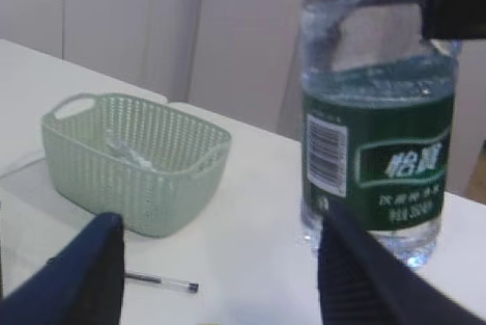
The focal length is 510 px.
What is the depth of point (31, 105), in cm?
84.2
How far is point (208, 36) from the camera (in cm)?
198.9
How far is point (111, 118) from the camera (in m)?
0.692
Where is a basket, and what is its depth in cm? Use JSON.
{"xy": [134, 157], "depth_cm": 56.6}
